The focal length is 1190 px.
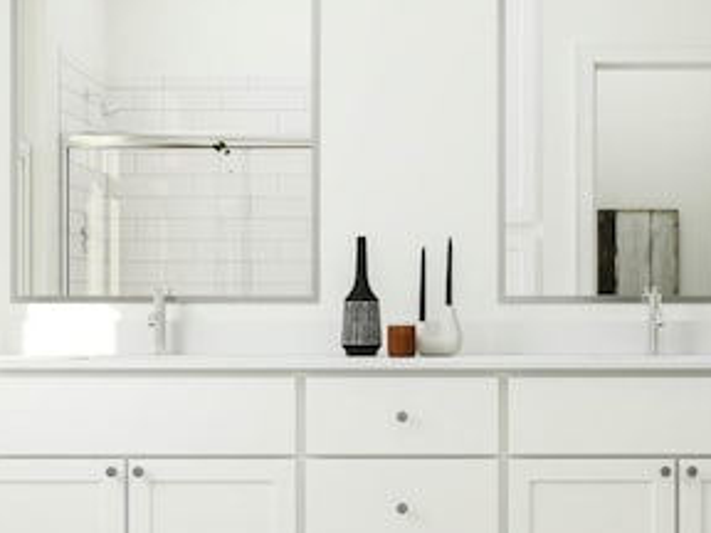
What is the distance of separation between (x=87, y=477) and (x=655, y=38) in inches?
75.0

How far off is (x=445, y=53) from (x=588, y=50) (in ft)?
1.32

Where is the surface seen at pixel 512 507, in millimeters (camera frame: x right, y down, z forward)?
(376, 577, 2825)

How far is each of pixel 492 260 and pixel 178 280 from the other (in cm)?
88

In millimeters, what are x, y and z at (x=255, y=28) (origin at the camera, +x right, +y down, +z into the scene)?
(-274, -662, 3381)

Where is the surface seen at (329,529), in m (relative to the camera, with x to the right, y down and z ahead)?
(-0.06, 0.63, 2.86)

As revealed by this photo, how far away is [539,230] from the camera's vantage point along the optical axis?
10.8 ft

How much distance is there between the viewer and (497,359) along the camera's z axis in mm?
2941

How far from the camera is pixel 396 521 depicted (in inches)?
112

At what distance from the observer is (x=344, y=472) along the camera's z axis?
2866 mm

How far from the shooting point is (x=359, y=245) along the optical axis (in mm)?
3219

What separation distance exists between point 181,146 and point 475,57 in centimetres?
86

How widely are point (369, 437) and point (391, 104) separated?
0.97m

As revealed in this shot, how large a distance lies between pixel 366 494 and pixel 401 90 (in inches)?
44.8

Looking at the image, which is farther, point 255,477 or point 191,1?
point 191,1

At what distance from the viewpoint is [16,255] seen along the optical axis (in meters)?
3.42

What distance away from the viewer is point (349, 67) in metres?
3.33

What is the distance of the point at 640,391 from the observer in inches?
111

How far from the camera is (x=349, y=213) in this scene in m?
3.32
